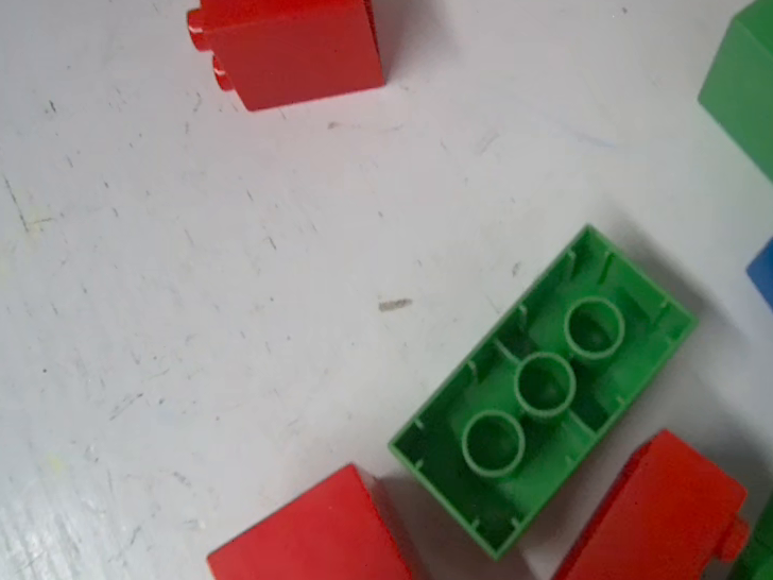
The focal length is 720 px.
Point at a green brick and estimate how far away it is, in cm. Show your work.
Pixel: (526, 406)
Edges: (443, 503), (645, 276)
Size in pixels = sqrt((645 - 443)^2 + (503 - 276)^2) = 304 px
True size: about 6.4 cm
Depth = focal length * true size / size in pixels = 720 * 6.4 / 304 = 15.2 cm
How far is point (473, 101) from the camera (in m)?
0.195
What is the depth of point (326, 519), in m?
0.138
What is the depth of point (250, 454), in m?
0.171
